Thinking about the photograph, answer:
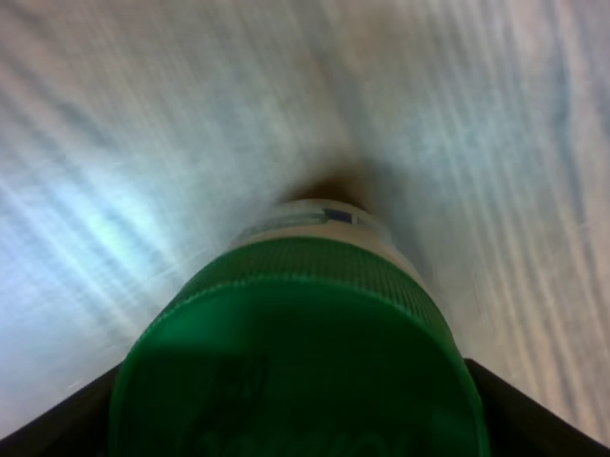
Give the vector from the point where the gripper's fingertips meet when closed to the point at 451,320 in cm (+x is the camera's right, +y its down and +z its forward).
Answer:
(6.0, 0.3, 7.2)

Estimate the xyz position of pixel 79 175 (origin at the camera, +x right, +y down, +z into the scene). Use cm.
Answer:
(-9.0, -2.1, 16.4)

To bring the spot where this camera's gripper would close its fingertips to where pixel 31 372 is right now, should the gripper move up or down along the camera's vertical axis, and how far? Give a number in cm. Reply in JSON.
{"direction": "down", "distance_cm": 3.4}

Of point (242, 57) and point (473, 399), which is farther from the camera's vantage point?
point (242, 57)

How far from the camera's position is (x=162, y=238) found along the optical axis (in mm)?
168

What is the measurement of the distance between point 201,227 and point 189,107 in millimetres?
47

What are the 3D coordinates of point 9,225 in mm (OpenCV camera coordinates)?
(-125, -1, 173)

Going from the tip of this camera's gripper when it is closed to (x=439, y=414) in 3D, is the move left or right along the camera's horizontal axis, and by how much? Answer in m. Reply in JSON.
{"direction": "right", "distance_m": 0.021}

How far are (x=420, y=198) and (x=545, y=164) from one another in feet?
0.149

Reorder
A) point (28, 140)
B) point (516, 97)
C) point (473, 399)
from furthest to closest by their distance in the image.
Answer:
point (28, 140) > point (516, 97) > point (473, 399)

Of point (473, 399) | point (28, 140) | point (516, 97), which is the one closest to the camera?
point (473, 399)

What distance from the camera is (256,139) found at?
153 mm

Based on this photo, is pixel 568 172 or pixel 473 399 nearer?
pixel 473 399

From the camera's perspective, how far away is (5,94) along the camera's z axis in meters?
0.157

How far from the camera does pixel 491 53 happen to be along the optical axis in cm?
13.8

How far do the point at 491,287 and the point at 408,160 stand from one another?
2.40 inches

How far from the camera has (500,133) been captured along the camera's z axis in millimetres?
145

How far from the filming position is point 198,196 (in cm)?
16.2

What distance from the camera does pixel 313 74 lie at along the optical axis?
0.145 meters

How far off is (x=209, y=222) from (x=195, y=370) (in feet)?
0.332

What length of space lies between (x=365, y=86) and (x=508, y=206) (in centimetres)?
6.9

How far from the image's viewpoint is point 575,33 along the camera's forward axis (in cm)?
13.3

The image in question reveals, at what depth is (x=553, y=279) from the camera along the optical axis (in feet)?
0.520

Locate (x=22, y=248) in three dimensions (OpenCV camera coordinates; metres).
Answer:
(-0.121, 0.008, 0.176)

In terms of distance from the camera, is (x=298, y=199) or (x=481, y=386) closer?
(x=481, y=386)

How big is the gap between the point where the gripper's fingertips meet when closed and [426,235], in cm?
8.4

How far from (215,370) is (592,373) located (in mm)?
171
